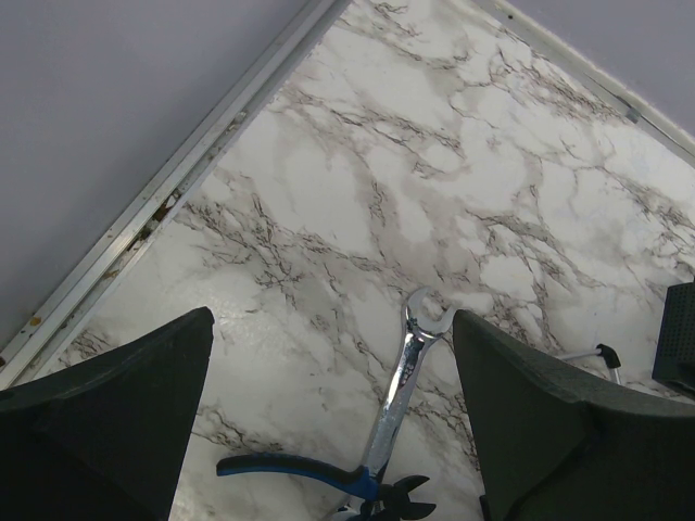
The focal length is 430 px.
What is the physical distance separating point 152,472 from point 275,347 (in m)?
0.218

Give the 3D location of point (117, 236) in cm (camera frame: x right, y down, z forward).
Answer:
(-18.1, -2.3, 32.8)

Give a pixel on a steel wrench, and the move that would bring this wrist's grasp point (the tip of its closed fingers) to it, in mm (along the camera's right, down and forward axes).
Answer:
(407,364), offset (52, 60, 194)

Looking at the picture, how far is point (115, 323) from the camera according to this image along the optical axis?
0.298m

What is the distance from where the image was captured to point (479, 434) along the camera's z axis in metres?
0.119

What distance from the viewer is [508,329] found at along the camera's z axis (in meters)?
0.372

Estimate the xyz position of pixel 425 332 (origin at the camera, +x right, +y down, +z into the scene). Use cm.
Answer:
(6.1, 5.5, 35.2)

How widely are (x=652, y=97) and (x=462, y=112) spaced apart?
0.799 ft

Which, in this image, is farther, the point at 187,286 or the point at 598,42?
the point at 598,42

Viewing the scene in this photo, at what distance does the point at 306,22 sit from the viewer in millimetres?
410

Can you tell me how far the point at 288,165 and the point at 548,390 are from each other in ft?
1.023

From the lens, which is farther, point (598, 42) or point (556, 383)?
point (598, 42)

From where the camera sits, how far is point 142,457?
99 mm

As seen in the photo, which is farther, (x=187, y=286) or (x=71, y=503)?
(x=187, y=286)

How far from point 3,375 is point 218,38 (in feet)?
0.960

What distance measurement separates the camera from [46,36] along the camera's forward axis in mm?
211

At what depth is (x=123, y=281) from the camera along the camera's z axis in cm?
30.7

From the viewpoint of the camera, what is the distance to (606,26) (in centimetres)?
44.8
